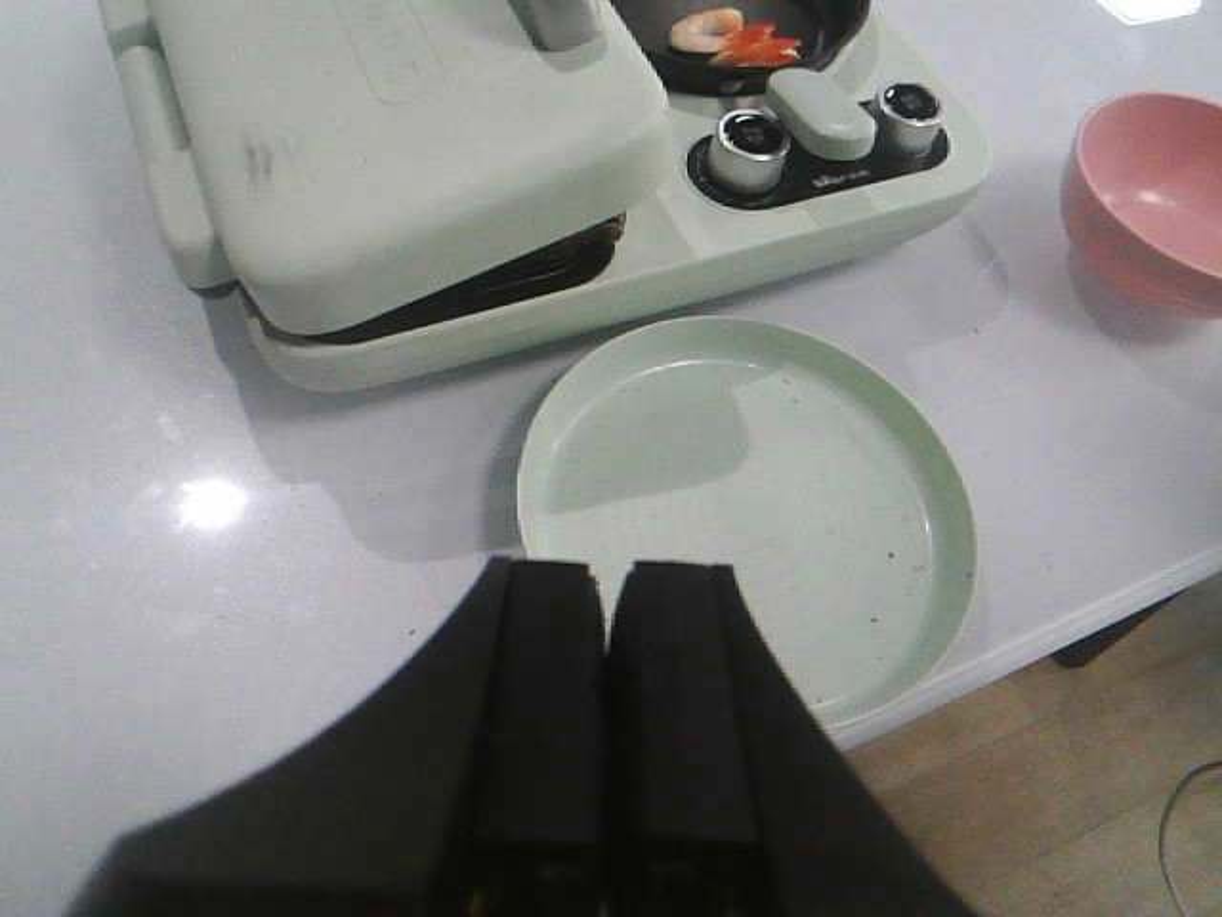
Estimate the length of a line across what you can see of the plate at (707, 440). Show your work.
Actual size ≈ 18.6 cm
Opposite edges: (553, 390), (966, 608)
Size in pixels = √((966 - 553)² + (608 - 390)²) = 467 px
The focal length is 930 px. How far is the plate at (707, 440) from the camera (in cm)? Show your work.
Depth = focal length × actual size / size in pixels = 930 × 18.6 / 467 = 37.0 cm
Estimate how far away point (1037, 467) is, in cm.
42.5
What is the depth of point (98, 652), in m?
0.335
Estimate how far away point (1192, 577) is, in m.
0.405
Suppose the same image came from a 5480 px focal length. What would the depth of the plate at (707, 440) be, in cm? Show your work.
Depth = focal length × actual size / size in pixels = 5480 × 18.6 / 467 = 218.3 cm
